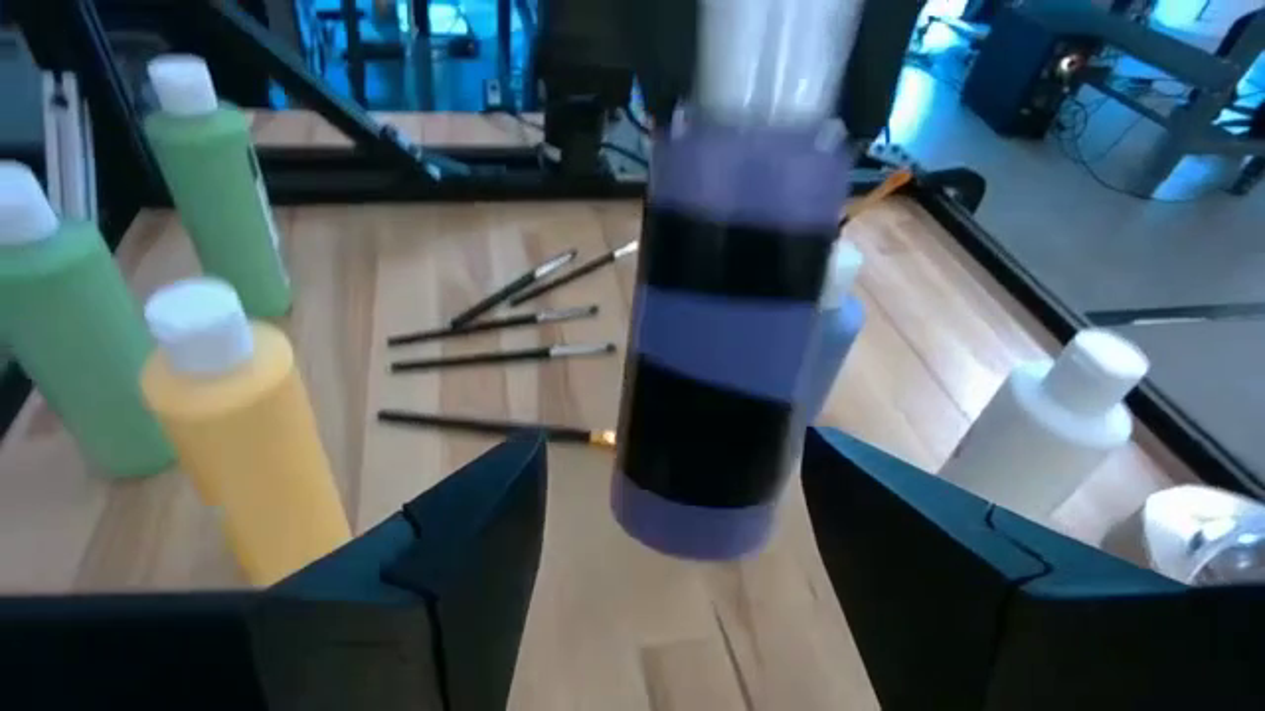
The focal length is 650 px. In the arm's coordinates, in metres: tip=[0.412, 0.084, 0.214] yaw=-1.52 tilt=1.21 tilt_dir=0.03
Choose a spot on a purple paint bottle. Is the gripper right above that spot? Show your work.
Purple paint bottle: pixel (748, 174)
Where the gripper would land: (692, 461)
Offset right in the picture ≈ 0.004 m
Offset up in the picture ≈ 0.015 m
Picture right, in the arm's axes = (cos(yaw), sin(yaw)) = (cos(-1.52), sin(-1.52)) = (0.051, -0.999)
Picture up, in the arm's axes = (-sin(yaw), cos(yaw)) = (0.999, 0.051)
Move = offset right × picture right + offset up × picture up = 0.004 × (0.051, -0.999) + 0.015 × (0.999, 0.051) = (0.015, -0.003) m
Target = tip + move = (0.412, 0.084) + (0.015, -0.003) = (0.427, 0.081) m
Length of the move = √(0.015² + (-0.003)²) = 0.015 m
Lined up (within 0.02 m)? 0.015 < 0.02, so yes
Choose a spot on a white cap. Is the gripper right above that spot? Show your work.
White cap: pixel (194, 316)
Where the gripper would land: (692, 461)
Offset right in the picture ≈ -0.151 m
Offset up in the picture ≈ 0.095 m
Picture right, in the arm's axes = (cos(yaw), sin(yaw)) = (cos(-1.52), sin(-1.52)) = (0.051, -0.999)
Picture up, in the arm's axes = (-sin(yaw), cos(yaw)) = (0.999, 0.051)
Move = offset right × picture right + offset up × picture up = -0.151 × (0.051, -0.999) + 0.095 × (0.999, 0.051) = (0.087, 0.156) m
Target = tip + move = (0.412, 0.084) + (0.087, 0.156) = (0.499, 0.240) m
Length of the move = √(0.087² + 0.156²) = 0.179 m
Lined up (within 0.02 m)? 0.179 ≥ 0.02, so no
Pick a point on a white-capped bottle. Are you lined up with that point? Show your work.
White-capped bottle: pixel (1052, 425)
Where the gripper would land: (692, 461)
Offset right in the picture ≈ 0.165 m
Offset up in the picture ≈ 0.106 m
Picture right, in the arm's axes = (cos(yaw), sin(yaw)) = (cos(-1.52), sin(-1.52)) = (0.051, -0.999)
Picture up, in the arm's axes = (-sin(yaw), cos(yaw)) = (0.999, 0.051)
Move = offset right × picture right + offset up × picture up = 0.165 × (0.051, -0.999) + 0.106 × (0.999, 0.051) = (0.114, -0.159) m
Target = tip + move = (0.412, 0.084) + (0.114, -0.159) = (0.526, -0.075) m
Length of the move = √(0.114² + (-0.159)²) = 0.196 m
Lined up (within 0.02 m)? 0.196 ≥ 0.02, so no
